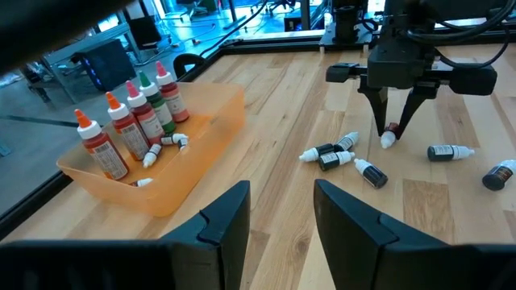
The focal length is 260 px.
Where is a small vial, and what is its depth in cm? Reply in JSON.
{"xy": [376, 178], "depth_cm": 30.7}
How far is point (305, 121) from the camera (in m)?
0.451
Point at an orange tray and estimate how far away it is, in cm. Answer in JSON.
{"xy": [214, 100], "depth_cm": 49.3}
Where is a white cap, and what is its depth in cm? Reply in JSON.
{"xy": [89, 132], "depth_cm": 36.0}
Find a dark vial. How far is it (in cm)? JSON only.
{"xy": [495, 180], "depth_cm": 27.6}
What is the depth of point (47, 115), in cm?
288.5
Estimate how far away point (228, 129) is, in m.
0.429
